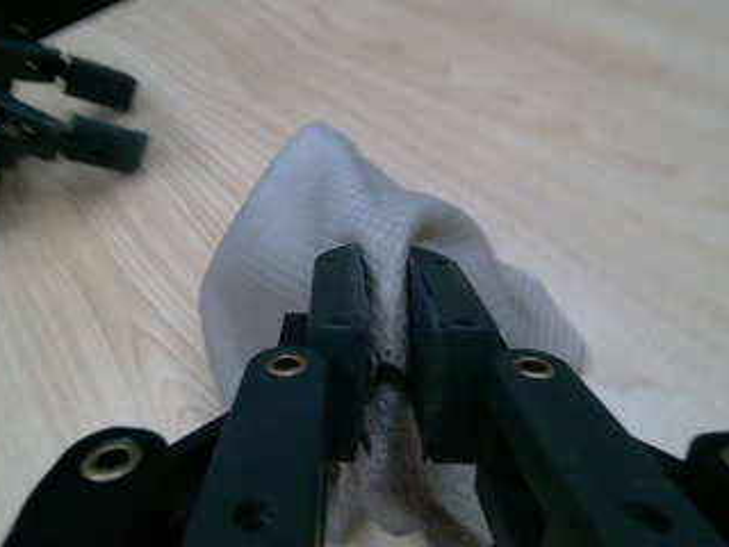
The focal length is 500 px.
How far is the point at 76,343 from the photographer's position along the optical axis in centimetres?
20.7

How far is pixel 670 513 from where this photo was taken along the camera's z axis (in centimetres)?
4.6

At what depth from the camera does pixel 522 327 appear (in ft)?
0.59

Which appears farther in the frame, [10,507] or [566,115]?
[566,115]

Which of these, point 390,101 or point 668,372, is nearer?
point 668,372

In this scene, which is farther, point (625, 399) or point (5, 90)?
point (5, 90)

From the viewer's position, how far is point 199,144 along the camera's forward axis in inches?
11.02

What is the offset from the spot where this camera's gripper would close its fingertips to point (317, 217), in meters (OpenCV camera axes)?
(-0.016, -0.021, 0.015)

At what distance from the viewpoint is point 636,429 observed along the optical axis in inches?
6.36

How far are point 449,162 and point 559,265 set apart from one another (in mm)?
76

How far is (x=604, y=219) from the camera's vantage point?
213mm

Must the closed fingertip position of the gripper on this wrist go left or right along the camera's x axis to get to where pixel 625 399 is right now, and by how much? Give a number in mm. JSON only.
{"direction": "right", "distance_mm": 83}

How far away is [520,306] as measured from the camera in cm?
18.6

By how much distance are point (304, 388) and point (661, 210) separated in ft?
0.67

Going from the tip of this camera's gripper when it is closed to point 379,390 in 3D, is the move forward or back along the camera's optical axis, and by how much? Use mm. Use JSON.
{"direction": "back", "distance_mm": 20}

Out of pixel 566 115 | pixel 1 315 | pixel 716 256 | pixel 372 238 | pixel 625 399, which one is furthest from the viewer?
pixel 566 115

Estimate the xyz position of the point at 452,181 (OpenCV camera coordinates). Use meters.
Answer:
(0.041, -0.044, 0.237)

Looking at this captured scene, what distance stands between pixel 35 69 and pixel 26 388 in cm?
18.4

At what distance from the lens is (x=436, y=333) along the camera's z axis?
76 mm

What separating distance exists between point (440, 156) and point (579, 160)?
0.210ft

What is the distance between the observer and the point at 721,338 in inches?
6.93

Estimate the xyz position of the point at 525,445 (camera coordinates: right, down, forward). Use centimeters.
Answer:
(1.9, 2.0, 5.8)

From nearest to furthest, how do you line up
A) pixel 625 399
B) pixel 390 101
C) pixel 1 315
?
pixel 625 399
pixel 1 315
pixel 390 101

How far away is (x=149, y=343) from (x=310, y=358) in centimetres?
15.9

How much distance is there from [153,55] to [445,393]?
367mm

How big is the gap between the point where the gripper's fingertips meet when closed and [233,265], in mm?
56

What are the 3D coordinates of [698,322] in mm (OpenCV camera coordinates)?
(118, 17, 181)
